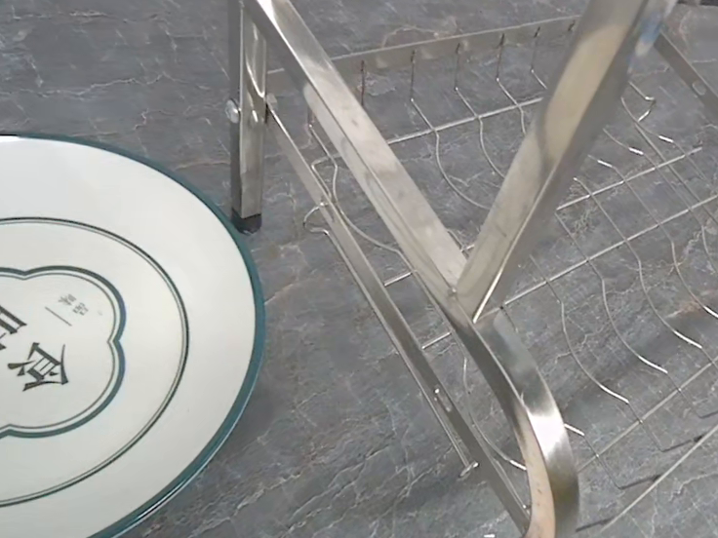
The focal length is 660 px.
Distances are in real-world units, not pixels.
The distance from the spot at (217,416) to the spot at (224,248) is eight centimetres.
In terms of distance to the camera, between the spot at (586,147) and the spot at (118,308) the larger belongs to the spot at (118,308).
The spot at (224,248) sits thirty-six centimetres from the camera.
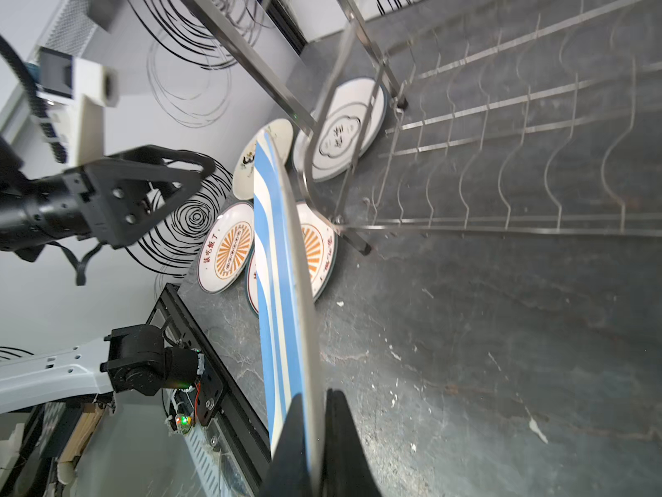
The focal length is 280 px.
The distance from the spot at (586,477) to the spot at (93,281) is eighty-five centimetres.
In terms of distance to the camera, between the spot at (263,80) and the spot at (183,299) the larger belongs to the spot at (183,299).
The spot at (93,281) sits sixty-two centimetres from the camera.
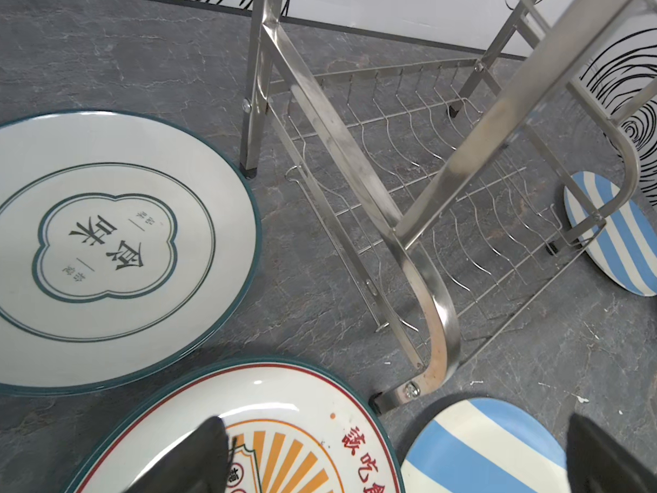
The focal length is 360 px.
The distance from the spot at (128,23) to the spot at (598,23) is forty-four centimetres.
In terms of distance to the camera, between the spot at (288,449) and the spot at (96,84) the larger belongs to the spot at (96,84).
The spot at (334,120) sits twenty-one centimetres from the camera.
